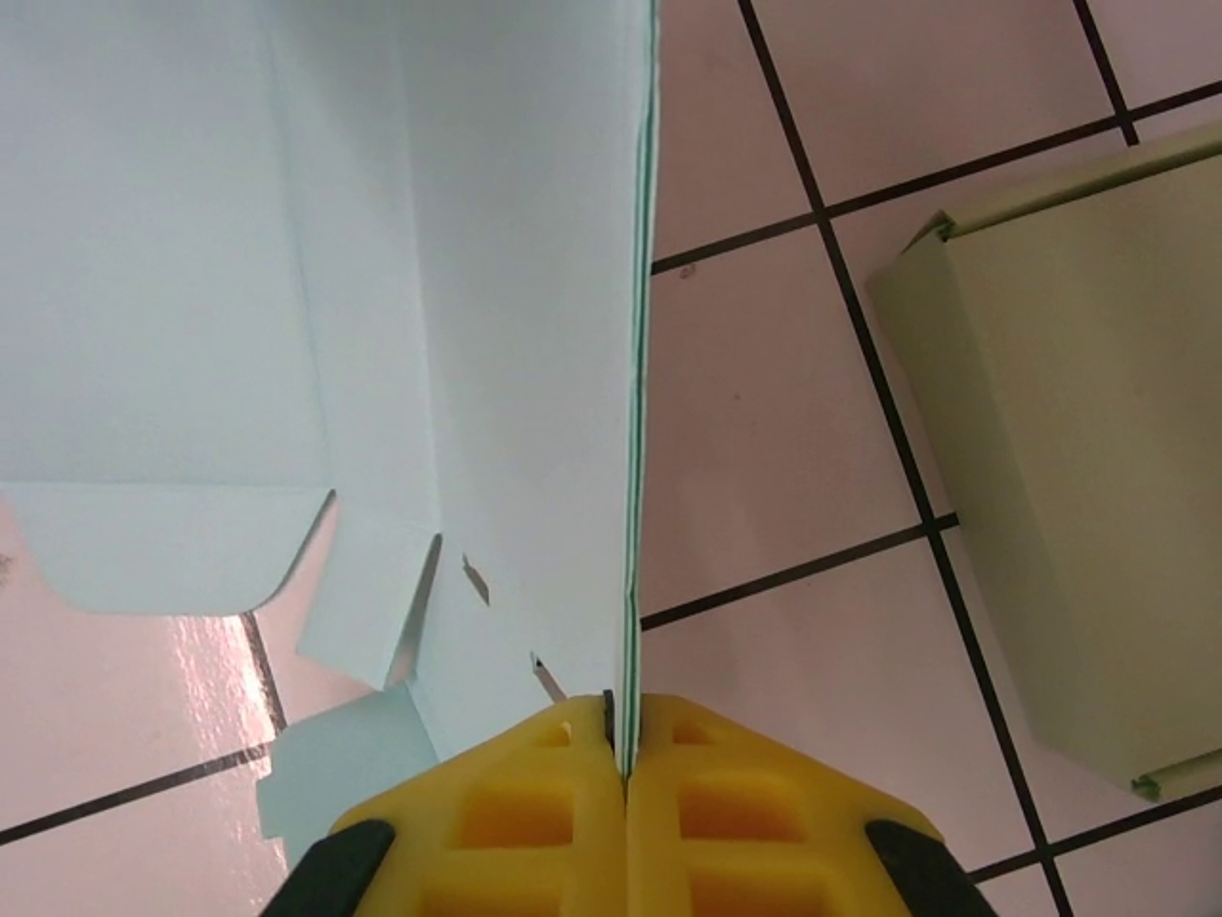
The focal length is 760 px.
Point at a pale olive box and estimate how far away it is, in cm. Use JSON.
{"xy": [1051, 314], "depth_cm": 18.6}
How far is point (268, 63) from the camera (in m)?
0.21
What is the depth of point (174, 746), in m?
0.22
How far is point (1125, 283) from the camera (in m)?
0.19
